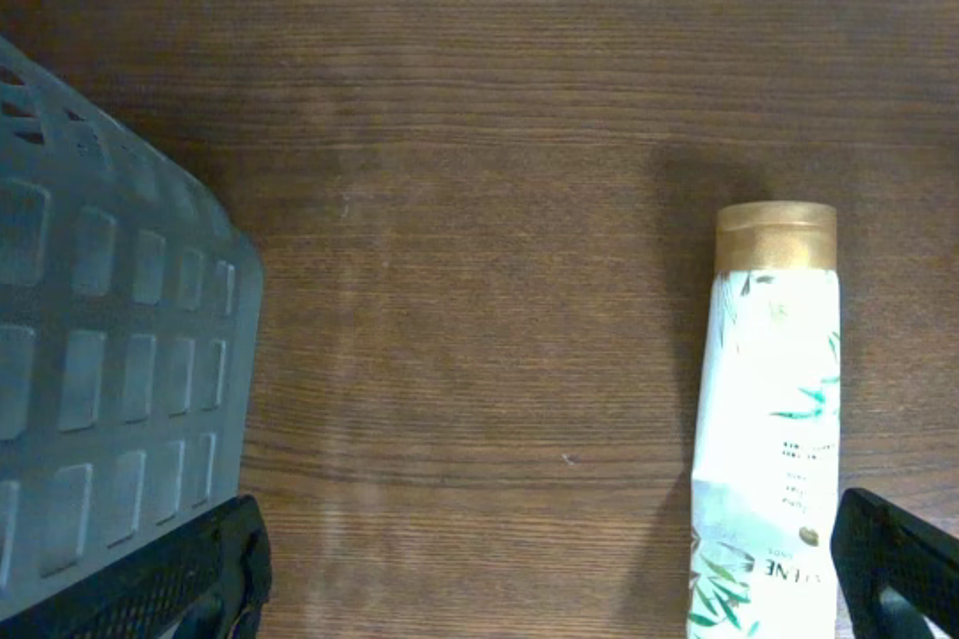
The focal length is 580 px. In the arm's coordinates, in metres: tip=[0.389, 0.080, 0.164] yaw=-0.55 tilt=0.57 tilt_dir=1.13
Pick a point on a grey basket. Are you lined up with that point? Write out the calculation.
Grey basket: pixel (123, 276)
Where the gripper would land: (575, 434)
Error right in the image ≈ -0.132 m
Error up in the image ≈ 0.053 m
Image right, in the arm's axes = (cos(yaw), sin(yaw)) = (cos(-0.55), sin(-0.55)) = (0.853, -0.523)
Image up, in the arm's axes = (-sin(yaw), cos(yaw)) = (0.523, 0.853)
Move = error right × image right + error up × image up = -0.132 × (0.853, -0.523) + 0.053 × (0.523, 0.853) = (-0.085, 0.114) m
Goal = tip + move = (0.389, 0.080) + (-0.085, 0.114) = (0.304, 0.194) m
Distance to move = √((-0.085)² + 0.114²) = 0.142 m
Lined up (within 0.02 m)? 0.142 ≥ 0.02, so no
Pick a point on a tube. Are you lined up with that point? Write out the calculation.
Tube: pixel (762, 476)
Where the gripper would land: (575, 434)
Error right in the image ≈ 0.078 m
Error up in the image ≈ -0.014 m
Image right, in the arm's axes = (cos(yaw), sin(yaw)) = (cos(-0.55), sin(-0.55)) = (0.853, -0.523)
Image up, in the arm's axes = (-sin(yaw), cos(yaw)) = (0.523, 0.853)
Move = error right × image right + error up × image up = 0.078 × (0.853, -0.523) + (-0.014) × (0.523, 0.853) = (0.059, -0.053) m
Goal = tip + move = (0.389, 0.080) + (0.059, -0.053) = (0.448, 0.027) m
Distance to move = √(0.059² + (-0.053)²) = 0.079 m
Lined up (within 0.02 m)? 0.079 ≥ 0.02, so no
